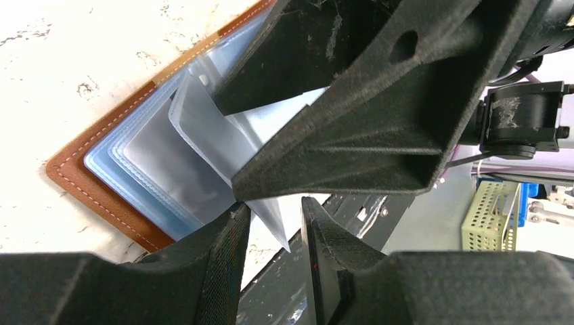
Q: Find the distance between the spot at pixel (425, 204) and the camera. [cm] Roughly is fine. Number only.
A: 46
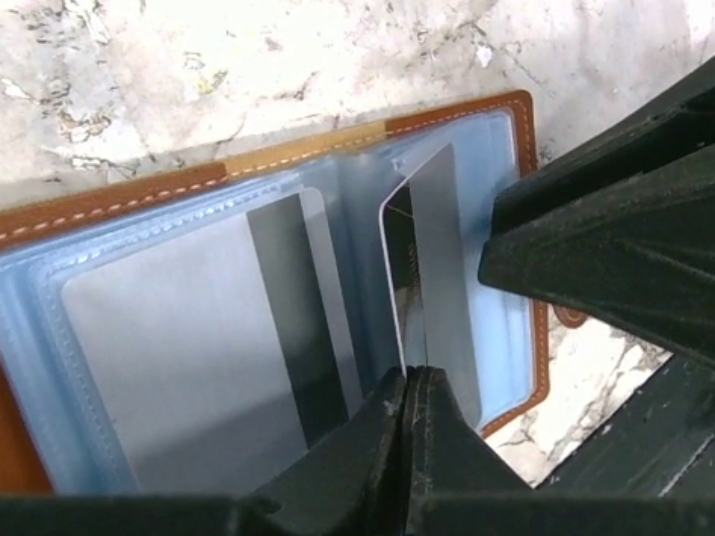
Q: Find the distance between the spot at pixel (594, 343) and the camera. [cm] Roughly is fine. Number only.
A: 24
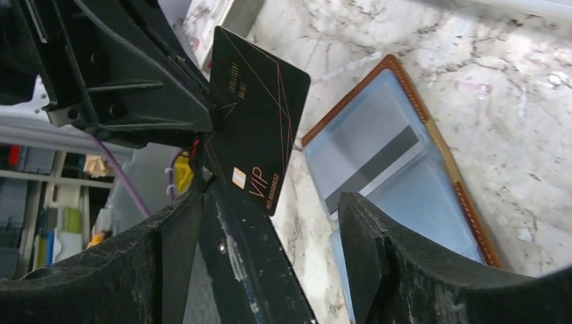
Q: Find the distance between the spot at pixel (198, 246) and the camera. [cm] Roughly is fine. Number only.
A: 46
